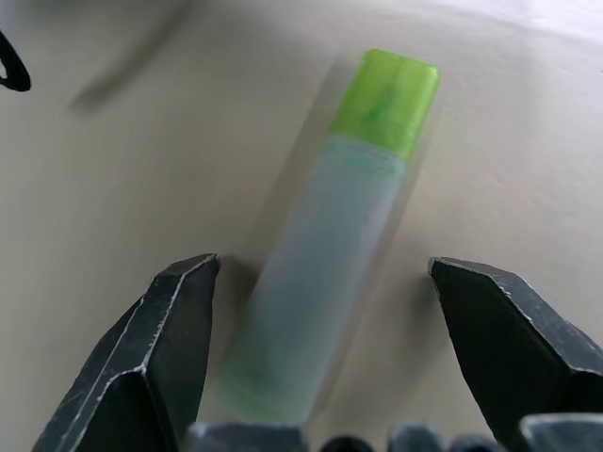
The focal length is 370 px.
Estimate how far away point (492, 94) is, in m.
0.119
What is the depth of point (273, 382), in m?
0.087
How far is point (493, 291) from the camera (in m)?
0.073
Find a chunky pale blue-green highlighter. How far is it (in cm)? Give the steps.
Position in the image: (273, 372)
Opposite edges: (287, 220), (372, 257)
Apparent span = sqrt((372 - 287)**2 + (257 - 220)**2) = 93 px
Real span ~ 2.4 cm
Depth = focal length * real span / apparent span = 370 * 2.4 / 93 = 9.5 cm
